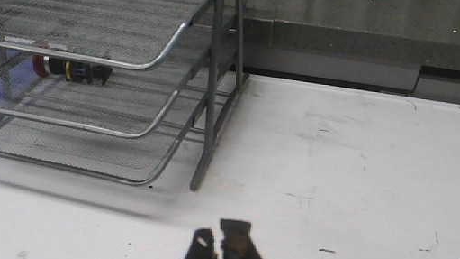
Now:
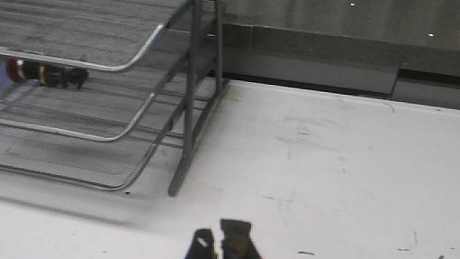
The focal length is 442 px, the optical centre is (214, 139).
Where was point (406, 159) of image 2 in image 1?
[428, 157]
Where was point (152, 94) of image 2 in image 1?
[176, 91]
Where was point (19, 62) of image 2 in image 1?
[45, 58]
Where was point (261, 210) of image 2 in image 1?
[282, 207]
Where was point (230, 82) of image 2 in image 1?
[251, 77]
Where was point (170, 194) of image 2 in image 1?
[192, 189]
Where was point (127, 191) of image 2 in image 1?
[150, 185]
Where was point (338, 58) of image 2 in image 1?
[359, 53]
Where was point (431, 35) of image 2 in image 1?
[455, 31]
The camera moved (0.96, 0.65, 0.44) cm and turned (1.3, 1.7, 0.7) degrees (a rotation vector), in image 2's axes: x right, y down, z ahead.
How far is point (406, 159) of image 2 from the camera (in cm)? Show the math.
In image 1: (428, 157)
Lens distortion: small
With the camera's turn undone = (428, 157) rotated by (-1.3, -1.7, -0.7) degrees = (413, 164)
Parallax in x = 413 − 406 = 7 px, too small to triangulate
Estimated depth ≈ 56.4 cm
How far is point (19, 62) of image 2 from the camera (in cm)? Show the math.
In image 1: (45, 58)
Lens distortion: small
With the camera's turn undone = (45, 58) rotated by (-1.3, -1.7, -0.7) degrees = (30, 70)
Parallax in x = 30 − 19 = 11 px
Pixels from centre = 30 − 214 = -184 px
Depth = (focal length × move right − pixels from centre × move ahead) / parallax = (442 × 0.96 − (-184) × 0.44) / 11 = (424.32 − (-80.96)) / 11 = 505.28 / 11 = 45.9 cm
